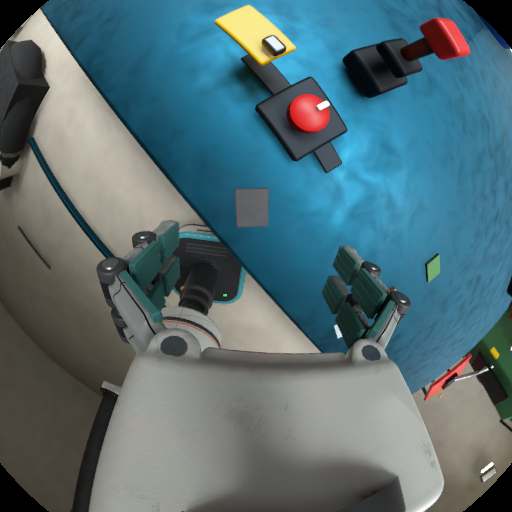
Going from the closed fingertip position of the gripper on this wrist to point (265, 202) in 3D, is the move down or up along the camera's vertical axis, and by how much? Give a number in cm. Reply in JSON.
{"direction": "up", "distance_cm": 8.3}

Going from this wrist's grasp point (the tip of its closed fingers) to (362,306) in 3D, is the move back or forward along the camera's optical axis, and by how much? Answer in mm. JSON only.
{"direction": "back", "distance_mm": 43}

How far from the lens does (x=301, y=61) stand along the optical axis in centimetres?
18.7

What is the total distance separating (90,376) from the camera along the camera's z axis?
2.495m

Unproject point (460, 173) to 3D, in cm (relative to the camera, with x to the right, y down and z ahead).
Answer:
(47.3, -19.1, 25.2)

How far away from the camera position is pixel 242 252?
334mm

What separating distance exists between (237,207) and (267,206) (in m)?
0.045

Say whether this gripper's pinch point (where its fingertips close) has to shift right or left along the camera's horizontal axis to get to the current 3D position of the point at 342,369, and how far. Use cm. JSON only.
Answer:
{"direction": "right", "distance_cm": 2.3}

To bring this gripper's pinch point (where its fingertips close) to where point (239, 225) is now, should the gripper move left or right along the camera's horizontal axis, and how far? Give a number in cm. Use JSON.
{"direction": "left", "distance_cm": 2.7}

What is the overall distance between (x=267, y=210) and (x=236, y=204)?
47 mm

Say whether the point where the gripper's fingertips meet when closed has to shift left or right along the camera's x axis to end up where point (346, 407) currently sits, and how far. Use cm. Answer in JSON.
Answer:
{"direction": "right", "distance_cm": 2.1}

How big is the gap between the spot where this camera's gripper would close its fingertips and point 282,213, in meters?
0.175

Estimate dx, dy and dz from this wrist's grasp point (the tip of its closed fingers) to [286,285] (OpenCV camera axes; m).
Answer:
(0.056, 0.052, 0.221)

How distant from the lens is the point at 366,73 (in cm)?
16.2

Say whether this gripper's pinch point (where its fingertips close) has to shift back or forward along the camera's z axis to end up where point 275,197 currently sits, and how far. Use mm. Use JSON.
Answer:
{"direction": "forward", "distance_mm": 143}

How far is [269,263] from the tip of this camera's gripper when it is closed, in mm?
199

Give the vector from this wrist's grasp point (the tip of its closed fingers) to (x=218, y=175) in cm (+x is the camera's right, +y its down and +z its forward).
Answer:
(-5.7, -12.3, 12.4)

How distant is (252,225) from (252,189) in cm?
5.6

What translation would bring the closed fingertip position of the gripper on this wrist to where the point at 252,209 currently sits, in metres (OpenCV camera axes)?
(-0.007, -0.074, 0.143)

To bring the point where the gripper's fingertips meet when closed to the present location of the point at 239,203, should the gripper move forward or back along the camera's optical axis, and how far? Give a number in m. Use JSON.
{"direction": "forward", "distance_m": 0.138}
